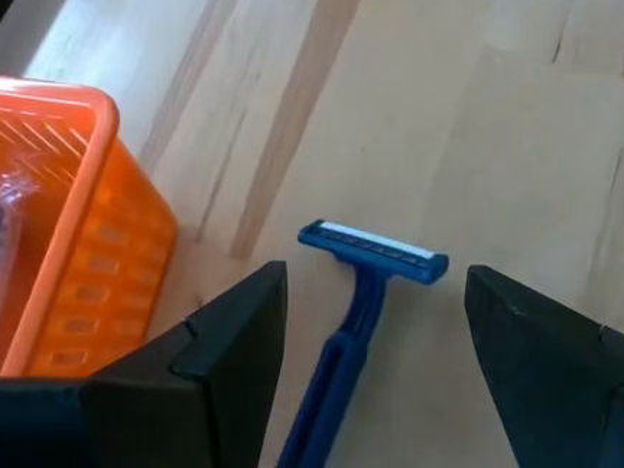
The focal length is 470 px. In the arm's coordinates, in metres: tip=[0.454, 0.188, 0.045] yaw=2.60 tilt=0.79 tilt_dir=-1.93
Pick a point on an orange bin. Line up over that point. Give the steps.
Orange bin: pixel (7, 223)
Going straight down, the gripper lands at: (386, 312)
Offset right in the picture ≈ -0.117 m
Offset up in the picture ≈ 0.029 m
Picture right, in the arm's axes = (cos(yaw), sin(yaw)) = (cos(2.60), sin(2.60)) = (-0.857, 0.516)
Picture up, in the arm's axes = (-sin(yaw), cos(yaw)) = (-0.516, -0.857)
Move = offset right × picture right + offset up × picture up = -0.117 × (-0.857, 0.516) + 0.029 × (-0.516, -0.857) = (0.085, -0.085) m
Goal = tip + move = (0.454, 0.188) + (0.085, -0.085) = (0.539, 0.103) m
Length of the move = √(0.085² + (-0.085)²) = 0.120 m
Lined up to begin with (within 0.02 m)? 0.120 ≥ 0.02, so no
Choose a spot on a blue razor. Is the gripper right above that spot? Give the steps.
Blue razor: pixel (354, 327)
Going straight down, the gripper lands at: (386, 312)
Offset right in the picture ≈ -0.008 m
Offset up in the picture ≈ -0.004 m
Picture right, in the arm's axes = (cos(yaw), sin(yaw)) = (cos(2.60), sin(2.60)) = (-0.857, 0.516)
Picture up, in the arm's axes = (-sin(yaw), cos(yaw)) = (-0.516, -0.857)
Move = offset right × picture right + offset up × picture up = -0.008 × (-0.857, 0.516) + (-0.004) × (-0.516, -0.857) = (0.009, -0.001) m
Goal = tip + move = (0.454, 0.188) + (0.009, -0.001) = (0.463, 0.187) m
Length of the move = √(0.009² + (-0.001)²) = 0.009 m
Lined up (within 0.02 m)? 0.009 < 0.02, so yes
